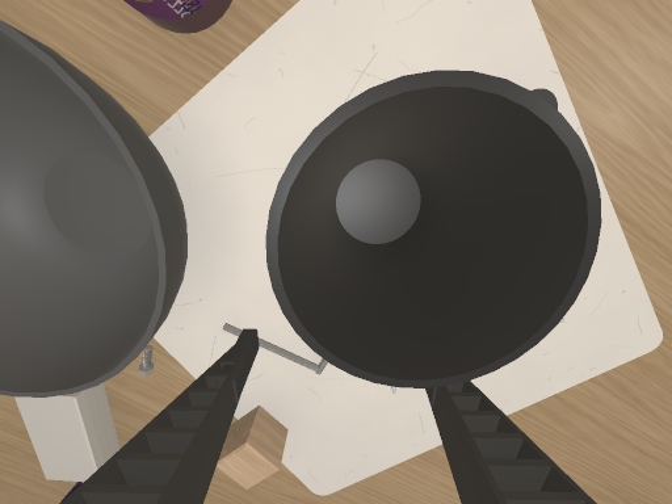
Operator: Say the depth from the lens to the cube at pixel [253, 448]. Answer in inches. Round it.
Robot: Roughly 8 in.
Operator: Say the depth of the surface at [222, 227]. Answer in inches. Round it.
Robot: Roughly 7 in.
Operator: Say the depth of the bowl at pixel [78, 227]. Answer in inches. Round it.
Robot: Roughly 7 in.
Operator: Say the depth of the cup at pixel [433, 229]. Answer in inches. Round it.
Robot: Roughly 6 in.
